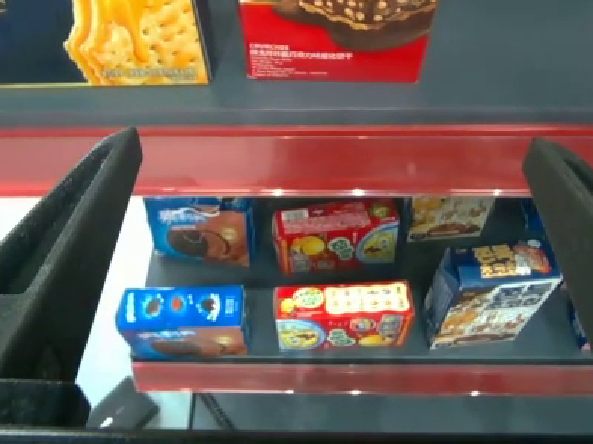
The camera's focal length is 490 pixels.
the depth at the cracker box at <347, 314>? About 47.6 cm
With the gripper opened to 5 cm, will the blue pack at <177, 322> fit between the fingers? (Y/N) N
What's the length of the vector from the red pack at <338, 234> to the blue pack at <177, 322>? About 19.0 cm
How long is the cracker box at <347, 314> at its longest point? About 13.3 cm
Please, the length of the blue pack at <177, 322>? About 12.5 cm
